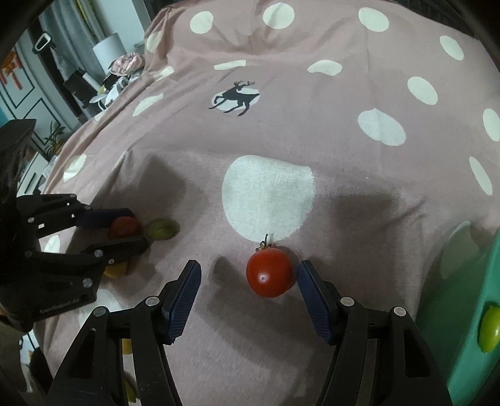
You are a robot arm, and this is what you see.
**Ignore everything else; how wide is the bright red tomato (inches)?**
1.2in

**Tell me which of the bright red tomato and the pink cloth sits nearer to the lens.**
the bright red tomato

